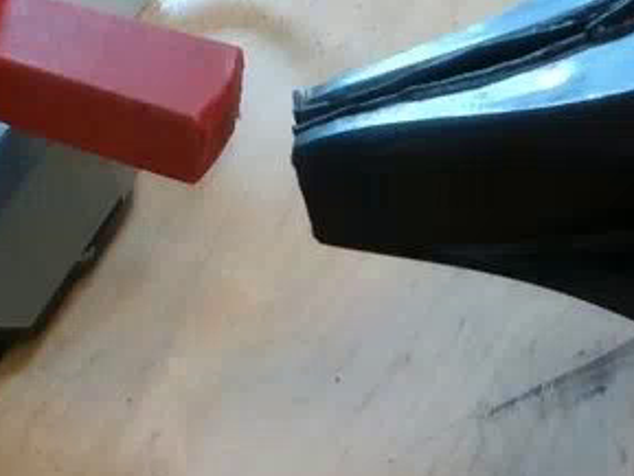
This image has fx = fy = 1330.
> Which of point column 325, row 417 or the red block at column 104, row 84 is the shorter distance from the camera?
red block at column 104, row 84
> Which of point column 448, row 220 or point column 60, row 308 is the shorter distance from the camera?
point column 448, row 220
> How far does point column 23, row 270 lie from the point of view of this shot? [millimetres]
355
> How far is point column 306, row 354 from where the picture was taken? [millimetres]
378
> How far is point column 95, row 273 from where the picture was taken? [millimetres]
399
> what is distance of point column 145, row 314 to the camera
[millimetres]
388
